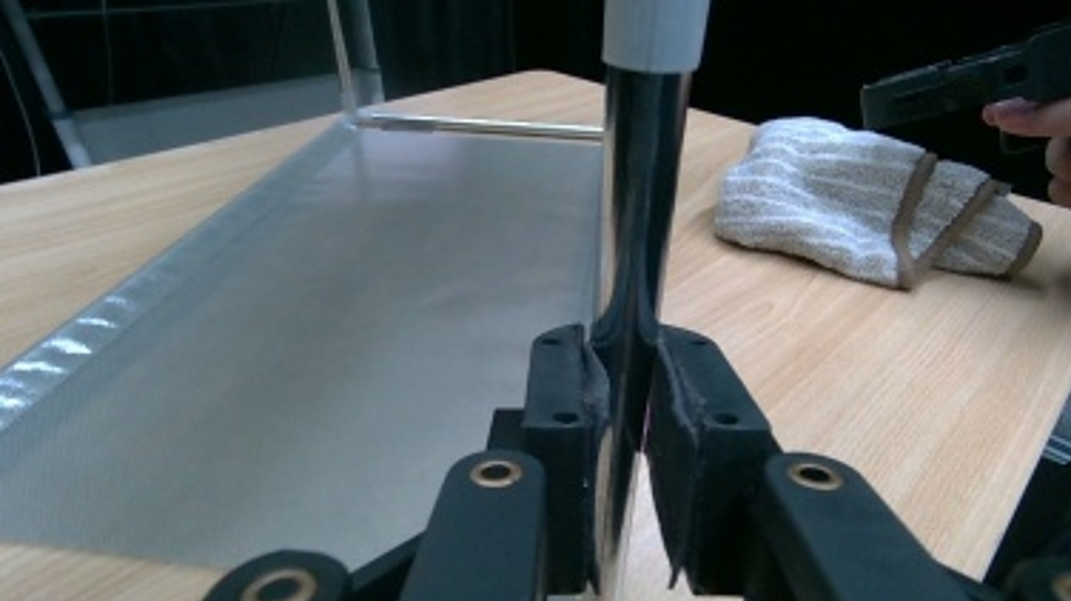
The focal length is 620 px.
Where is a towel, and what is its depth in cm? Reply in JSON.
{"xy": [841, 197], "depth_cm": 37.8}
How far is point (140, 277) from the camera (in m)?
0.342
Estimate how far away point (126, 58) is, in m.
1.523
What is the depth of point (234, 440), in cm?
24.9
